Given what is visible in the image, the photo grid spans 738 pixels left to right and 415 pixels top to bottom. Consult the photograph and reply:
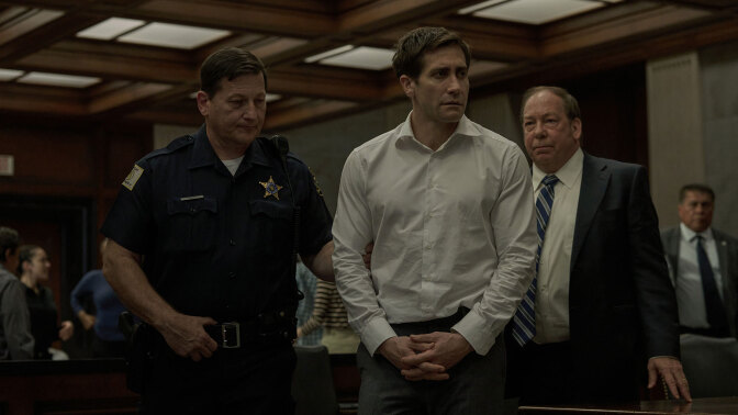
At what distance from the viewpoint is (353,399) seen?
5039 millimetres

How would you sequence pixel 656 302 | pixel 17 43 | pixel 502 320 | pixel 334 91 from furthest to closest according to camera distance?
pixel 334 91 → pixel 17 43 → pixel 656 302 → pixel 502 320

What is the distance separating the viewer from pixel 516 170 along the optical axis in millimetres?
2592

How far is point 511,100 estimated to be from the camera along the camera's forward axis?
10.5m

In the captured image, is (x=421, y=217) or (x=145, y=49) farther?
(x=145, y=49)

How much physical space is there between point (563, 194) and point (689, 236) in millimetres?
3423

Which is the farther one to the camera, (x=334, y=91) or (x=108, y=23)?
(x=334, y=91)

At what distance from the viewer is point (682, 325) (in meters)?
6.31

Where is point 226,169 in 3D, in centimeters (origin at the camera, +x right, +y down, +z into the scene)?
(-39, -10, 287)

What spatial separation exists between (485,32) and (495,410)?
22.3 ft

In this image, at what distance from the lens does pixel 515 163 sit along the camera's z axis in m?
2.60

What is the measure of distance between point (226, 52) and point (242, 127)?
213 millimetres

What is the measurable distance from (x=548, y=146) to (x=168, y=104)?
897cm

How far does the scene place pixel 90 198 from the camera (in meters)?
12.0

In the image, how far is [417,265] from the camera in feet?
8.27

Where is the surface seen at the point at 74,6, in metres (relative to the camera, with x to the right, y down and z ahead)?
(-2.14, -1.46, 7.64)

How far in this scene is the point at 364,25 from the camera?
8219 millimetres

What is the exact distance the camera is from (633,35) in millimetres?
8492

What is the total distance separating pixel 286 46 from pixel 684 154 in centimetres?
354

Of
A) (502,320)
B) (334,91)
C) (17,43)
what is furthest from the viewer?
(334,91)

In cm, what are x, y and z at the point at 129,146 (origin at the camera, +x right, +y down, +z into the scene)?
(-280, -71, 1227)

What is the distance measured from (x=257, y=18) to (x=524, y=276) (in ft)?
19.4
